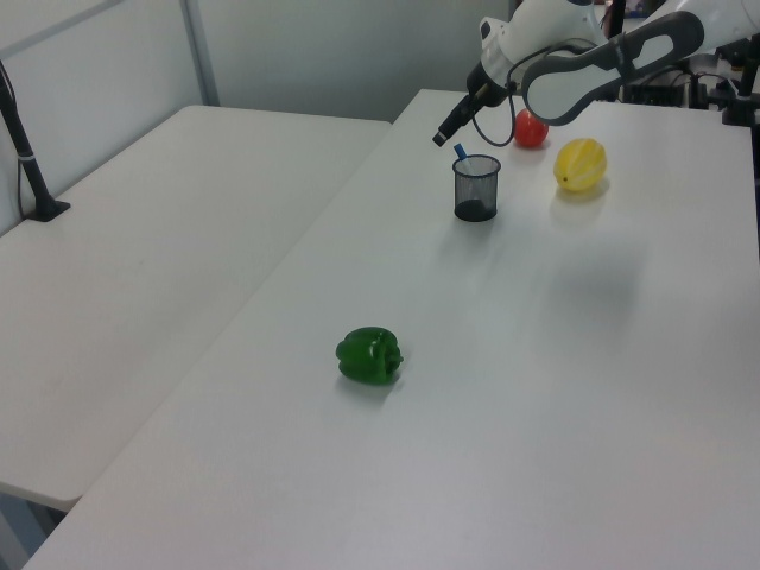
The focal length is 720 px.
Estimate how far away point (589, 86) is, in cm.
100.4
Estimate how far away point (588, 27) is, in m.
1.062
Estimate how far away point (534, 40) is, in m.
1.088
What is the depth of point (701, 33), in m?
0.919
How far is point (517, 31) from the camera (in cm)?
109.9
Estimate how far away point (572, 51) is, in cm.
104.8
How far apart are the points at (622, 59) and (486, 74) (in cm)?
26.9
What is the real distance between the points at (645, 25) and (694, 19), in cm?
6.0
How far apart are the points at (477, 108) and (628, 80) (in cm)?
31.5
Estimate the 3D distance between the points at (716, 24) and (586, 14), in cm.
19.6
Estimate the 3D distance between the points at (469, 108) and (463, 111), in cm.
1.9
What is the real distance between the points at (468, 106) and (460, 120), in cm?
3.1
